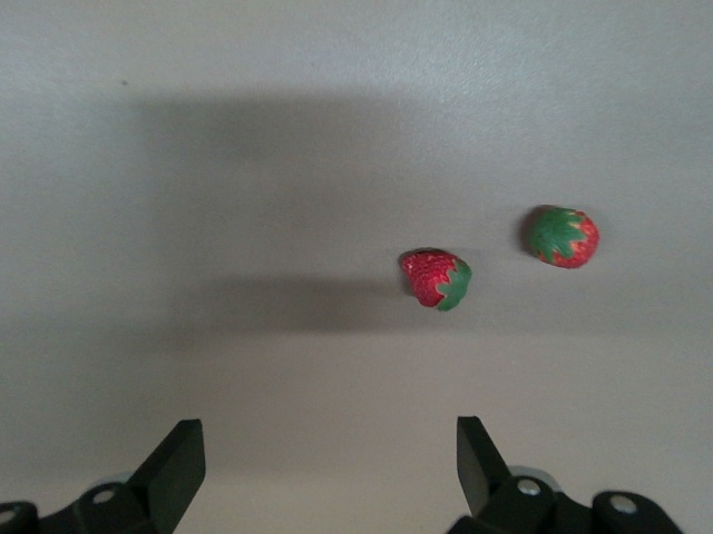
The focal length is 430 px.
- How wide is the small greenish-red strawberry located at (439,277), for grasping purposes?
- 3.0cm
